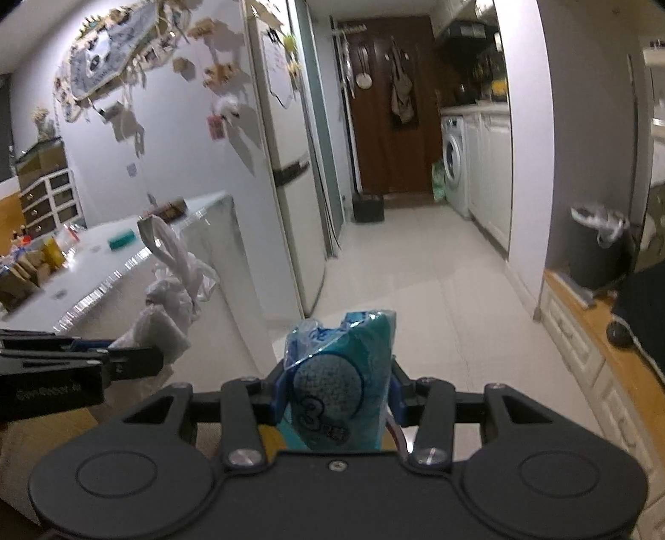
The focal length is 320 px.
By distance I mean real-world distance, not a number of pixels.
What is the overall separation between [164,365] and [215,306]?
14.27 inches

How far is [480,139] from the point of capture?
177.2 centimetres

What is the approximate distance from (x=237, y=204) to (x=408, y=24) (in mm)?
2754

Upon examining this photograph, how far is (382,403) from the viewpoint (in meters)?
0.115

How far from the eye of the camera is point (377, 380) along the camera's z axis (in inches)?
4.52

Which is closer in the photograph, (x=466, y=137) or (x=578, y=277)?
(x=578, y=277)

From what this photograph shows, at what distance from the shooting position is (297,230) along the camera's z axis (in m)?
1.380

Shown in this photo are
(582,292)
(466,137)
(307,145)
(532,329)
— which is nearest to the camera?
(582,292)

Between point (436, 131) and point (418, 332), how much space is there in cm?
237.7

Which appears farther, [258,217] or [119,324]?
[258,217]

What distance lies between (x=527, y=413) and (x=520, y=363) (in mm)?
1192

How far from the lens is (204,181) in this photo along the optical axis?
3.938 ft

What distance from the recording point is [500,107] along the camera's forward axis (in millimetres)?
1310

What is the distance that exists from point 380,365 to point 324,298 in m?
1.556

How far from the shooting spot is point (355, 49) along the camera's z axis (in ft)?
8.395

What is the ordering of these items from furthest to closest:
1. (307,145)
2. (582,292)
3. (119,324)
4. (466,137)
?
(466,137)
(307,145)
(582,292)
(119,324)

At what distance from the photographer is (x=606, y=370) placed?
657 mm

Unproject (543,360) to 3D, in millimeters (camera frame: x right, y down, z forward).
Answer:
(816, 339, 993)

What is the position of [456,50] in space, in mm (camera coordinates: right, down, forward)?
(1143, -2114, 2306)

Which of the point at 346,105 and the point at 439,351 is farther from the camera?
the point at 346,105

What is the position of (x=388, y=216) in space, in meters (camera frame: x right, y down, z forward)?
(0.491, -0.475, 2.741)

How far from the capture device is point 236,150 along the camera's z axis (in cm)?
113.3

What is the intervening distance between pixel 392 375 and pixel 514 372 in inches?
44.57
